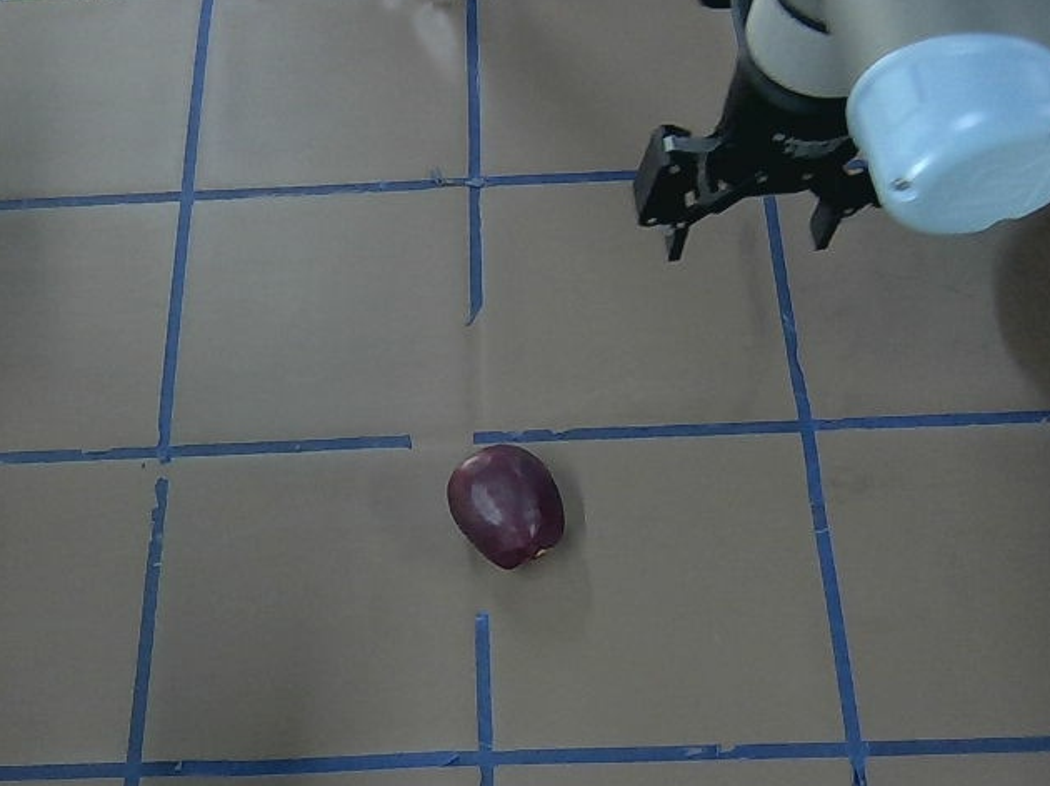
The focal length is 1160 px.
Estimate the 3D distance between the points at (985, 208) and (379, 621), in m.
0.51
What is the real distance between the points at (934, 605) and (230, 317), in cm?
57.5
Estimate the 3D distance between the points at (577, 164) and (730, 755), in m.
0.50
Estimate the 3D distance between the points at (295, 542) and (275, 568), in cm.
2.5
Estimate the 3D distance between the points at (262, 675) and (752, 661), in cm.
34.2
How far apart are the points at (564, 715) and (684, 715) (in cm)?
8.1
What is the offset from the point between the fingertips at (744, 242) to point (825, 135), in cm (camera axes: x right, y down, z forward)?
0.4, -2.6, -14.9
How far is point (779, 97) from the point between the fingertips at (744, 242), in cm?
16.0
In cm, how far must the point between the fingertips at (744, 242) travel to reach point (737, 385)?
18.5
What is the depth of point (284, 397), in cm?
90.9
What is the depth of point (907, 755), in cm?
77.3
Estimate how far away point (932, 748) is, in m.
0.77
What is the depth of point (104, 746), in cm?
80.3
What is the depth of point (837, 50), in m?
0.46
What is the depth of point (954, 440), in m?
0.86
